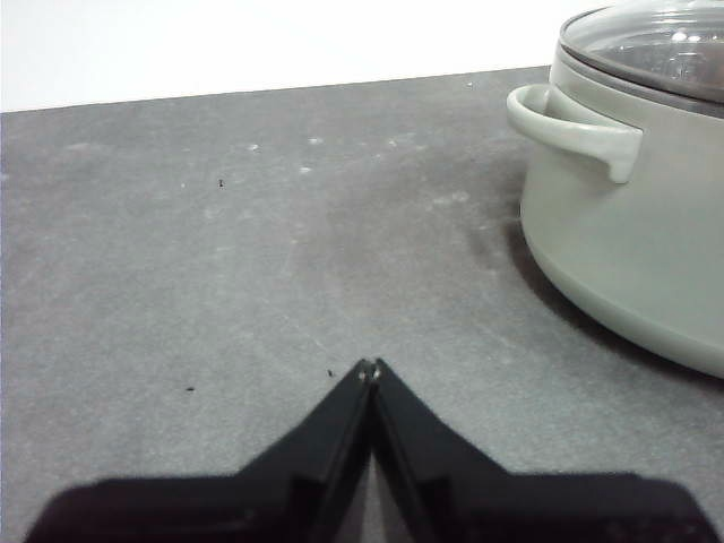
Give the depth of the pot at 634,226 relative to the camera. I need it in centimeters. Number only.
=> 23.4
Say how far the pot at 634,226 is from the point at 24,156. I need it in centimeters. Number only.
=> 56.3
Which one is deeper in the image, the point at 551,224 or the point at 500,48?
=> point at 500,48
